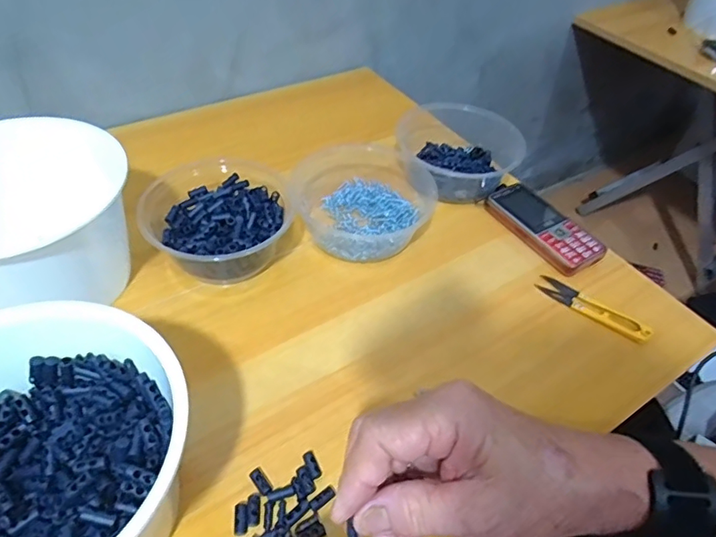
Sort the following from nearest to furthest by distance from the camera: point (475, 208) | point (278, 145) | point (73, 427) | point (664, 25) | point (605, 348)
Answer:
point (73, 427) → point (605, 348) → point (475, 208) → point (278, 145) → point (664, 25)

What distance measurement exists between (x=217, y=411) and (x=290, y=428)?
58 millimetres

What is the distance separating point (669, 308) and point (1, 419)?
21.92 inches

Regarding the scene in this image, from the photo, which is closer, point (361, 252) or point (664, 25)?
point (361, 252)

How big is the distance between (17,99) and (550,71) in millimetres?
995

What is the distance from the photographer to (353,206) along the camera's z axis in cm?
55.7

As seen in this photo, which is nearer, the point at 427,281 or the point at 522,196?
the point at 427,281

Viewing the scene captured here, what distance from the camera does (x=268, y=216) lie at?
0.48m

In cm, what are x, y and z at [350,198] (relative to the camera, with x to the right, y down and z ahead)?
(-0.8, -7.7, 55.8)

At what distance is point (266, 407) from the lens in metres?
0.39

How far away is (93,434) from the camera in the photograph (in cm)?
30.5

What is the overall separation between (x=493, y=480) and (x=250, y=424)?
20.7cm

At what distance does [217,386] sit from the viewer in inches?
15.82

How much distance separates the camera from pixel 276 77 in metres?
0.72

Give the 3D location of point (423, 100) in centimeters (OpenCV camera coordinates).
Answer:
(11.6, -30.0, 90.7)

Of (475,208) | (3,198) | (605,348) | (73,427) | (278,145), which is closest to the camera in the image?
(73,427)

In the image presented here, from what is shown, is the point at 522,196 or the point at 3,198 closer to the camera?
the point at 3,198

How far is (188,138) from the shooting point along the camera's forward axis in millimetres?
642

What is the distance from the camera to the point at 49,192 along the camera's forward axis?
0.39 metres

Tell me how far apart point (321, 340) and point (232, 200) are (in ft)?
0.55

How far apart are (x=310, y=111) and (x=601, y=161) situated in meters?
1.22

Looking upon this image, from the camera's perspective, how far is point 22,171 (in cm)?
38.9

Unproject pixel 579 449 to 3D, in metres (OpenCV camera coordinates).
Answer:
(0.107, 0.087, 0.246)
